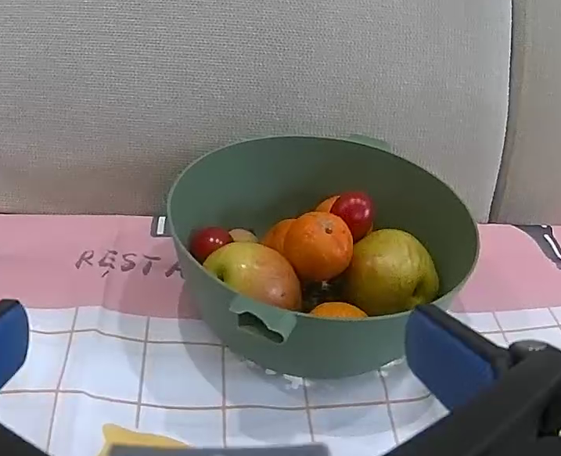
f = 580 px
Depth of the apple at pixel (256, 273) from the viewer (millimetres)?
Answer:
approximately 340mm
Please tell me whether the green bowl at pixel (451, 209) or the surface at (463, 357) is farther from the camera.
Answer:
the green bowl at pixel (451, 209)
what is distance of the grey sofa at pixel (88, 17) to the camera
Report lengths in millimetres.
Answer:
approximately 414mm
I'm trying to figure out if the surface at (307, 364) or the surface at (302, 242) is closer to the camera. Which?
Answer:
the surface at (307, 364)
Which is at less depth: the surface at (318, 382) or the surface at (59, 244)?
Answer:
the surface at (318, 382)
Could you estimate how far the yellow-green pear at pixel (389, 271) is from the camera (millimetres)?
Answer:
approximately 366mm
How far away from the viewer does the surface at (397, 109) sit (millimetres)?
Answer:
approximately 462mm
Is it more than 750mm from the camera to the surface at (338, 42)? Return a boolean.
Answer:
false
